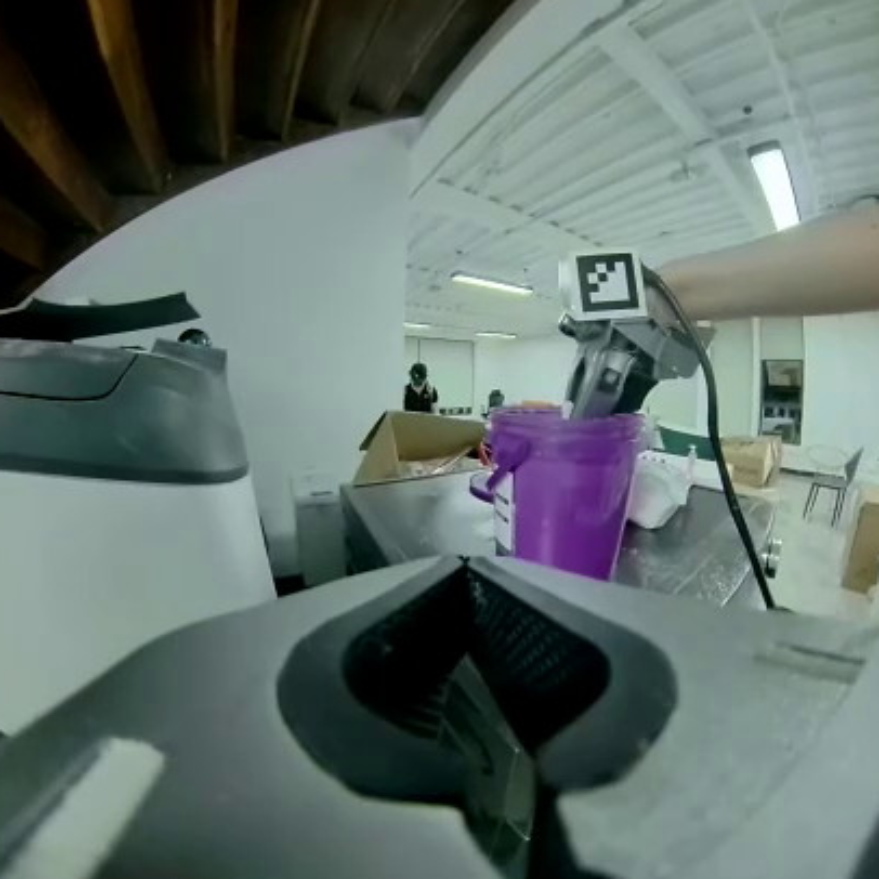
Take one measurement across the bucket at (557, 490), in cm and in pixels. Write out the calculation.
True span: about 12.6 cm
Edge pixels: (496, 467), (627, 499)
Apparent span = sqrt((627 - 496)^2 + (499 - 467)^2) = 135 px
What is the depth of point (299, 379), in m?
1.301
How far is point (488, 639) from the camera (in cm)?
8.8
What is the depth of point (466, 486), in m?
0.601
